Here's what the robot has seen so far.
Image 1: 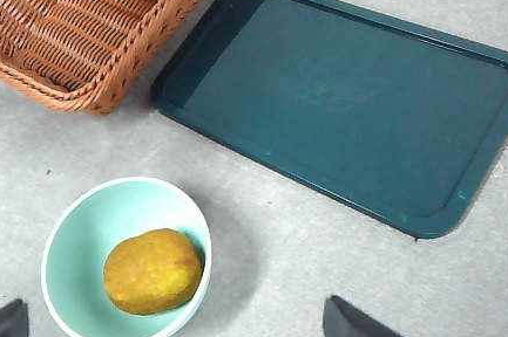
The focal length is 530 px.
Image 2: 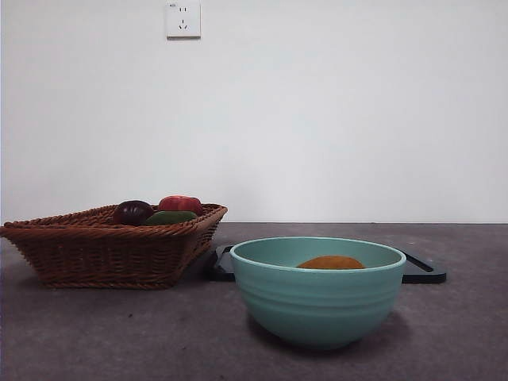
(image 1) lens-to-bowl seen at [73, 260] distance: 38 centimetres
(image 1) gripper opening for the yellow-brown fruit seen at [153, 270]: 7 centimetres
